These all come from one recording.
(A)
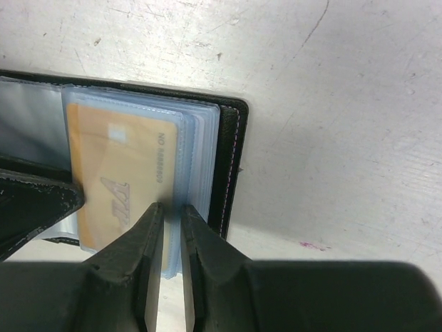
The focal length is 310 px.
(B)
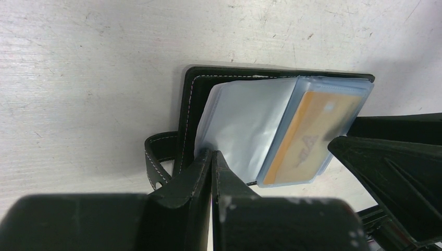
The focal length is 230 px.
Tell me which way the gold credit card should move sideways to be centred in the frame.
left
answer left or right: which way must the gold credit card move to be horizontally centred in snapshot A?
right
